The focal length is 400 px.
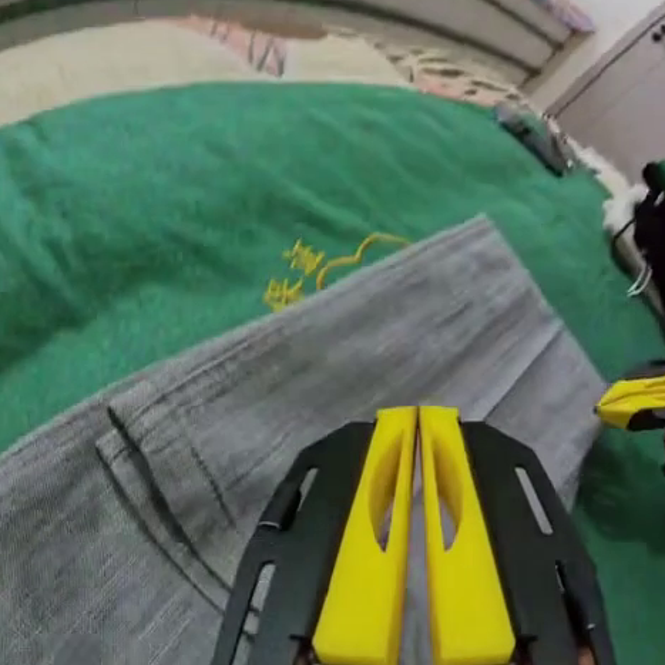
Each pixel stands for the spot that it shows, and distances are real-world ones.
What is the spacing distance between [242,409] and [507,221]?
1.227 feet

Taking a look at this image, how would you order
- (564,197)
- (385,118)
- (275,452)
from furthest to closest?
(564,197), (385,118), (275,452)

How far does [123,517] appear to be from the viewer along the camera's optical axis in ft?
0.497

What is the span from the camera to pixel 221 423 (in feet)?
0.614

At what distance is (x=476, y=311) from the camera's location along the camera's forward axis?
30.1 centimetres

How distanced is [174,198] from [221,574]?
222 mm

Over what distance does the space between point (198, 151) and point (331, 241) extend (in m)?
0.119

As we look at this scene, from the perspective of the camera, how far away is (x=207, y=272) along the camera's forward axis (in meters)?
0.249

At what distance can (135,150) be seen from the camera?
260mm

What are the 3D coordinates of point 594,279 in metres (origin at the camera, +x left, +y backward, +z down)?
(-0.345, -0.469, -0.085)

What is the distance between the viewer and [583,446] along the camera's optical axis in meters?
0.280

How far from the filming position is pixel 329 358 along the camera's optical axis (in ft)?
0.751

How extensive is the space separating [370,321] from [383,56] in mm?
540

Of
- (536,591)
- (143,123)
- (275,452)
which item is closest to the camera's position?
(536,591)

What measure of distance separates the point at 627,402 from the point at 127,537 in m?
0.305

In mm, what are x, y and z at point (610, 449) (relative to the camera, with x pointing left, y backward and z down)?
(-259, -305, 102)

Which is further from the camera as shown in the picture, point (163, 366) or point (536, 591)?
point (163, 366)

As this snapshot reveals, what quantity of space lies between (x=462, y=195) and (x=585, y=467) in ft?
0.995

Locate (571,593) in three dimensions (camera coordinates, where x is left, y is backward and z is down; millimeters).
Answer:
(-43, -54, 47)

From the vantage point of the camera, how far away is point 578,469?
0.268m

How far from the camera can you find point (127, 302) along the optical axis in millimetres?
223

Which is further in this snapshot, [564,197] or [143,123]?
[564,197]

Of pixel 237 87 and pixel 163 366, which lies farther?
pixel 237 87
